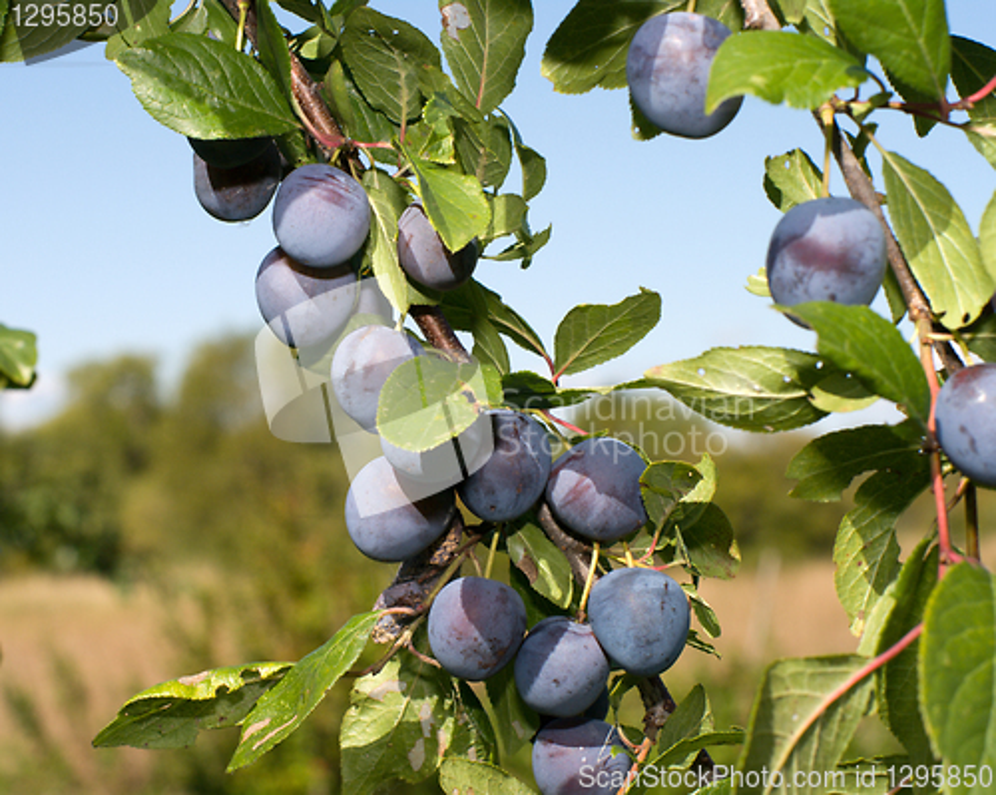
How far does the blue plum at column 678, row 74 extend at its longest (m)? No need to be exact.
0.03 m.
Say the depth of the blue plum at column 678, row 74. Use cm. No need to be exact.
25 cm.
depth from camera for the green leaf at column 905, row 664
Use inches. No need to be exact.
9 in.
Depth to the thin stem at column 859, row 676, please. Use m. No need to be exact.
0.22 m.
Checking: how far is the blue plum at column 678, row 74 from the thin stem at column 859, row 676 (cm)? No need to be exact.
14 cm.
